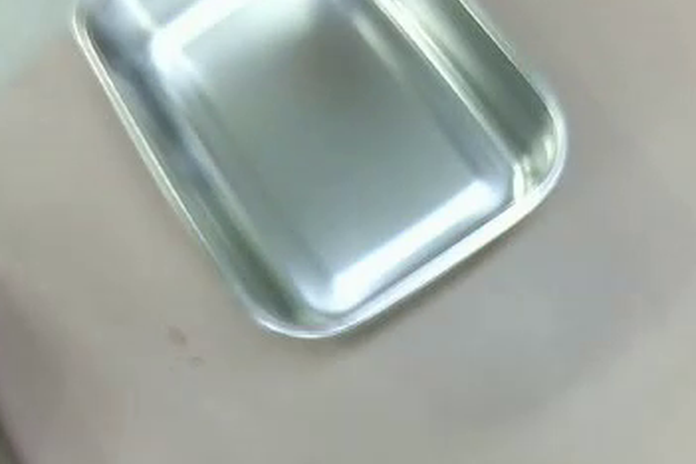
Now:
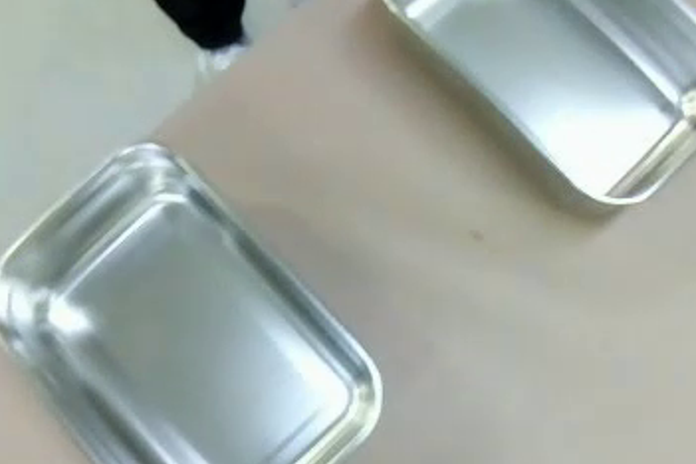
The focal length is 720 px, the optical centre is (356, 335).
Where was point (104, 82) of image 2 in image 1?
hidden
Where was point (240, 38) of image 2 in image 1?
hidden
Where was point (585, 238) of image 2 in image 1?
[321, 359]
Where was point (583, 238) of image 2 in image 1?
[318, 359]
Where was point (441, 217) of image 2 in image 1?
[144, 303]
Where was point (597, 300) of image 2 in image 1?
[320, 446]
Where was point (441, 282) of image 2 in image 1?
[127, 386]
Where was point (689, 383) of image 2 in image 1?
out of view
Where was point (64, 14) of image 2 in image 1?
out of view
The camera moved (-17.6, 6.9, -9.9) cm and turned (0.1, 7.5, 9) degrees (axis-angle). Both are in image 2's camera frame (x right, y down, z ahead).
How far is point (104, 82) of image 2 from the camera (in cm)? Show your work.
Same point in image 1: hidden, so can't triangulate
Depth ≈ 131.6 cm
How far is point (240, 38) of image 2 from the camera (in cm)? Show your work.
Same point in image 1: hidden, so can't triangulate
Depth ≈ 127.8 cm
